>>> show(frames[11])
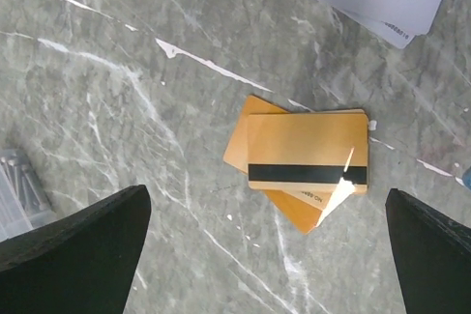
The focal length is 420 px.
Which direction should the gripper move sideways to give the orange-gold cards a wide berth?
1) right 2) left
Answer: 2
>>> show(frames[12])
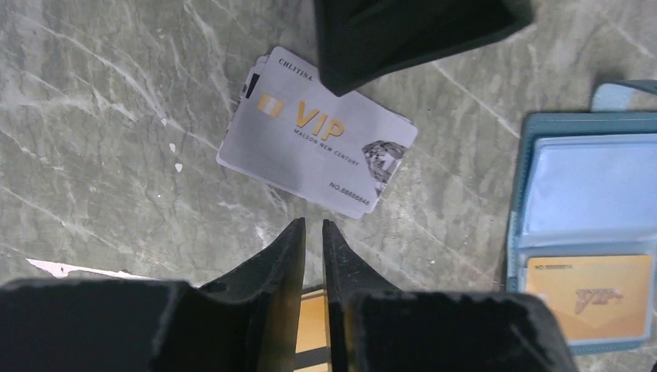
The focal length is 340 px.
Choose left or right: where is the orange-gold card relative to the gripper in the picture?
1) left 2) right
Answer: 2
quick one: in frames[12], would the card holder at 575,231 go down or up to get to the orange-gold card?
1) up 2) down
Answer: 2
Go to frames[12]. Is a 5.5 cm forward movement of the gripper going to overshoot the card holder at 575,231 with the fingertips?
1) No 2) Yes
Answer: 2
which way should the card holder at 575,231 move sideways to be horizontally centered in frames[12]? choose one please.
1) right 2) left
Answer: 2
